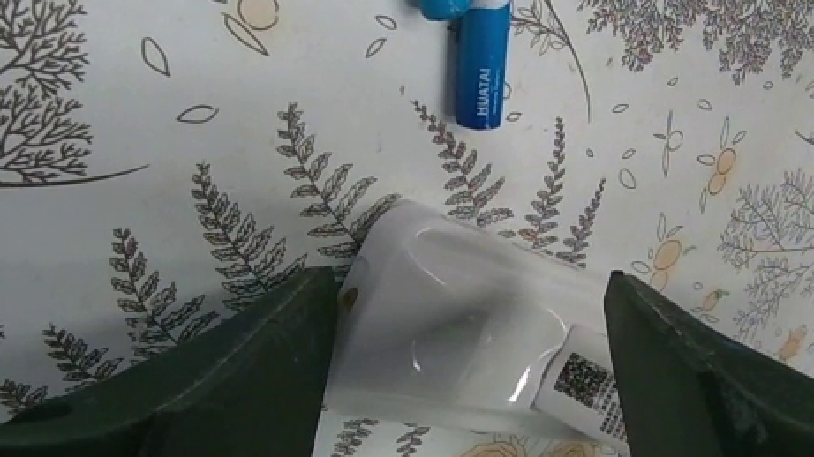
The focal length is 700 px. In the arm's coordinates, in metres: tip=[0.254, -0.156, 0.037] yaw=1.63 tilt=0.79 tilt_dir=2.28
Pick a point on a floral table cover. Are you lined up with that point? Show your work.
Floral table cover: at (186, 73)
Spot straight below the gripper: (448, 272)
Offset right in the picture ≈ -0.045 m
Offset up in the picture ≈ 0.051 m
Picture right, in the arm's axes = (cos(yaw), sin(yaw)) = (cos(1.63), sin(1.63)) = (-0.059, 0.998)
Picture up, in the arm's axes = (-sin(yaw), cos(yaw)) = (-0.998, -0.059)
Move = offset right × picture right + offset up × picture up = -0.045 × (-0.059, 0.998) + 0.051 × (-0.998, -0.059) = (-0.048, -0.048) m
Target = tip + move = (0.254, -0.156) + (-0.048, -0.048) = (0.206, -0.204) m
Distance to move = √((-0.048)² + (-0.048)²) = 0.068 m
Lined up (within 0.02 m)? 0.068 ≥ 0.02, so no
